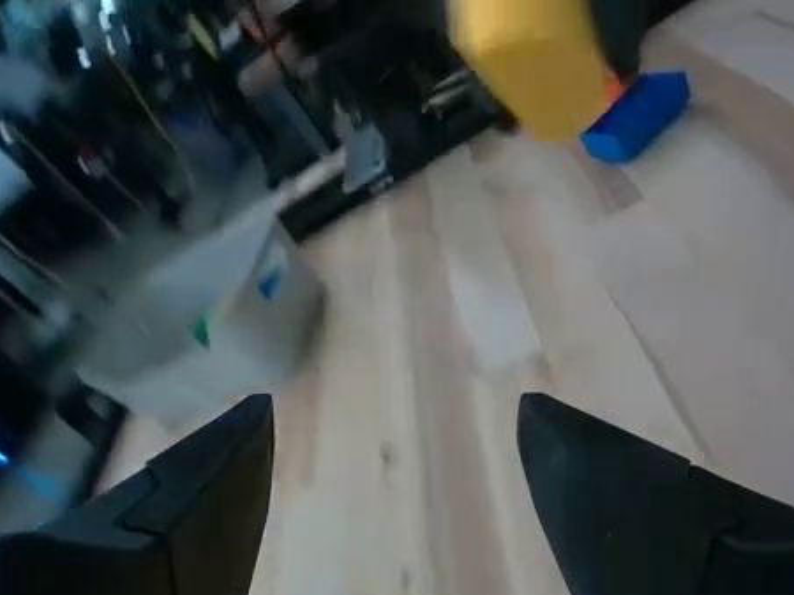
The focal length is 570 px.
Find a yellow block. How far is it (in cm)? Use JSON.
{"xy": [523, 41], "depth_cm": 11.5}
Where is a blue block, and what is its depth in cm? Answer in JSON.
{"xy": [651, 103], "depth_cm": 36.5}
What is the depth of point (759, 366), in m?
0.233
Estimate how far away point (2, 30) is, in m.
3.556
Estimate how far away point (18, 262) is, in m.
3.829
